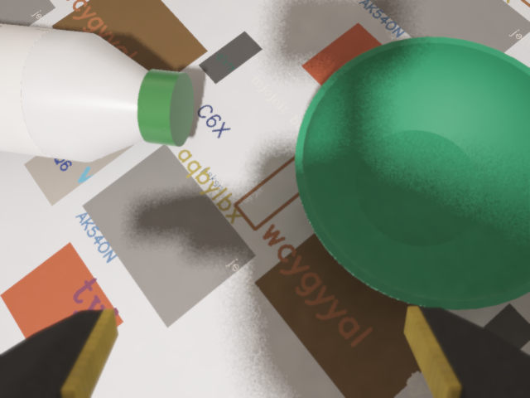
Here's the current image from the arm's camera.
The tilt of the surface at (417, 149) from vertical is 90°.
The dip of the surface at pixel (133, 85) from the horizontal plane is 28°.
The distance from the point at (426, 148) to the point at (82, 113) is 14cm.
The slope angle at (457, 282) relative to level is 49°.
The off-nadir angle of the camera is 17°.
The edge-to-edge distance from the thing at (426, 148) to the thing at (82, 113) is 5cm.
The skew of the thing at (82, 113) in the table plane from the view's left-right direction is 9°.
